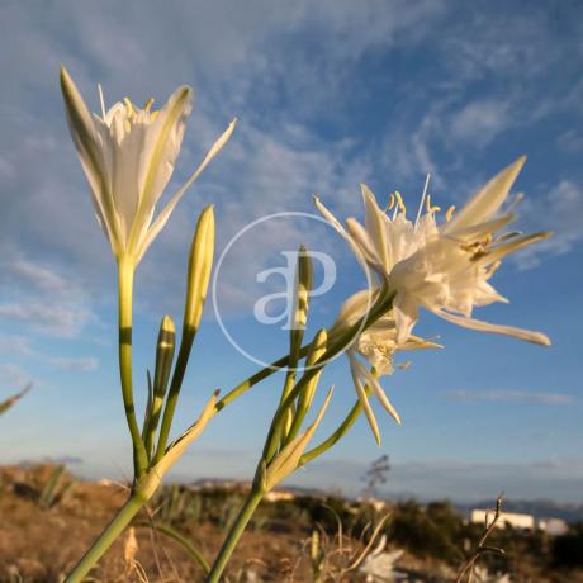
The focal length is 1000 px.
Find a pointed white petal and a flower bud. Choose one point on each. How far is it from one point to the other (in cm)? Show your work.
Pointed white petal: at (90, 157), depth: about 38.2 cm
Flower bud: at (199, 270), depth: about 38.6 cm
Difference across the image: about 6.0 cm
Depth difference = 38.6 - 38.2 = 0.4 cm
Total distance = sqrt(difference across the image^2 + depth difference^2) = sqrt(6.0^2 + 0.4^2) = 6.0 cm
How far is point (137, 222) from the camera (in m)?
0.393
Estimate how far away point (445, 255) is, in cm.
38.3
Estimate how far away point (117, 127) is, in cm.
39.0
